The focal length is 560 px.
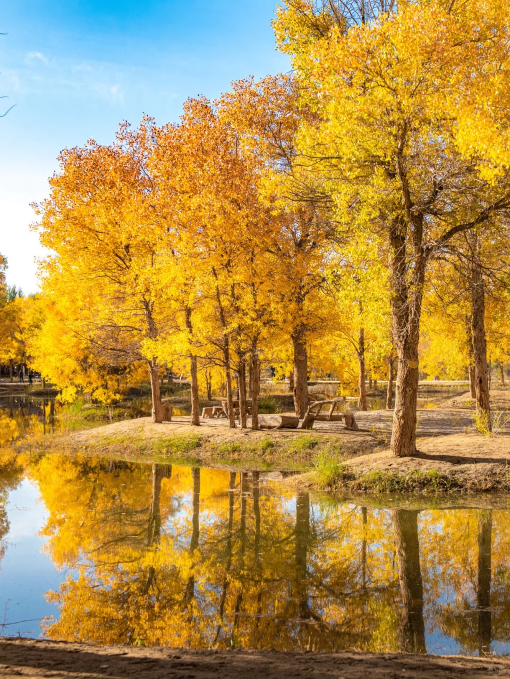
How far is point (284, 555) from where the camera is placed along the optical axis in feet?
26.5

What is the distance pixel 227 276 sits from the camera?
1606 cm

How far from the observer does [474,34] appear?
10.8 meters

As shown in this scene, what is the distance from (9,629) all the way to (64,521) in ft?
15.4

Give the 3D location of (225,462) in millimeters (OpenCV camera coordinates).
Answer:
(-825, 3489, 15938)

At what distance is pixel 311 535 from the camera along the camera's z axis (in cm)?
905

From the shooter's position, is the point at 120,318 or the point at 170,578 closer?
the point at 170,578

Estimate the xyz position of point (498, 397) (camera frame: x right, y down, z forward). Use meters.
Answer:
(12.99, 3.07, 29.88)

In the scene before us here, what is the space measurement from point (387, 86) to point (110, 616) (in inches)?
385

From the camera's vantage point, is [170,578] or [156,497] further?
[156,497]

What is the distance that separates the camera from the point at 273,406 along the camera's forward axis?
94.6ft

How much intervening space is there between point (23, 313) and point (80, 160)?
45.6m

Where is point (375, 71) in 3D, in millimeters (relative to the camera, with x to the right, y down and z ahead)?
(2249, -5009, 10453)

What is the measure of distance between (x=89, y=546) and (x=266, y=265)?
9.63m

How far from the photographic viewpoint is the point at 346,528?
9312mm

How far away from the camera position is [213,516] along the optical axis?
1036 cm

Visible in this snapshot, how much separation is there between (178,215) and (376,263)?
7.35m

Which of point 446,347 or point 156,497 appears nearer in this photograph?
point 156,497

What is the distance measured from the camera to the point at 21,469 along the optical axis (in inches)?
619

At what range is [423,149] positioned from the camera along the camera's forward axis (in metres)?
11.0

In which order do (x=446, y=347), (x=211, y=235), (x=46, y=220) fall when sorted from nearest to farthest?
(x=211, y=235), (x=46, y=220), (x=446, y=347)

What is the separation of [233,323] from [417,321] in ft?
17.4

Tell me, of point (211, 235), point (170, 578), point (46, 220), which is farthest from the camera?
point (46, 220)
